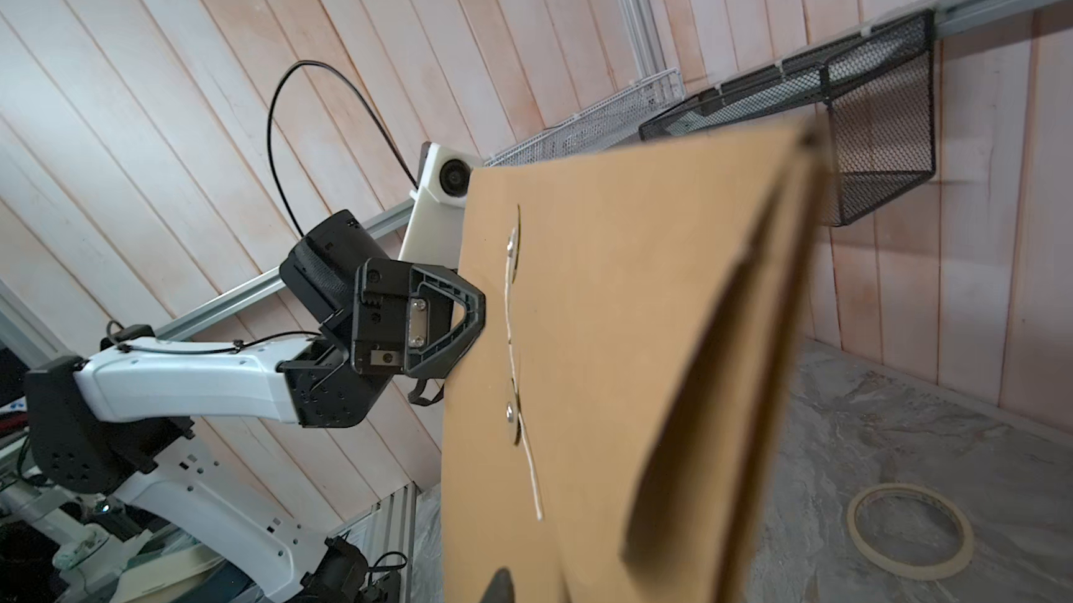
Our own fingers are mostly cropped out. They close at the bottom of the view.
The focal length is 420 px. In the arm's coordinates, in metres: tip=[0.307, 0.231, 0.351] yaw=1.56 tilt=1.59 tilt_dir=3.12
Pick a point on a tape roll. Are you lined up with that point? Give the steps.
Tape roll: at (946, 569)
Where the gripper would land if lowered straight down: below the picture
Offset right in the picture ≈ 0.205 m
Offset up in the picture ≈ 0.184 m
Picture right, in the arm's axes = (cos(yaw), sin(yaw)) = (cos(1.56), sin(1.56)) = (0.011, 1.000)
Picture up, in the arm's axes = (-sin(yaw), cos(yaw)) = (-1.000, 0.011)
Move = offset right · picture right + offset up · picture up = 0.205 · (0.011, 1.000) + 0.184 · (-1.000, 0.011) = (-0.182, 0.207) m
Target = tip + move = (0.307, 0.231) + (-0.182, 0.207) = (0.125, 0.438) m
Length of the move = √((-0.182)² + 0.207²) = 0.276 m
Lined up (within 0.02 m)? 0.276 ≥ 0.02, so no
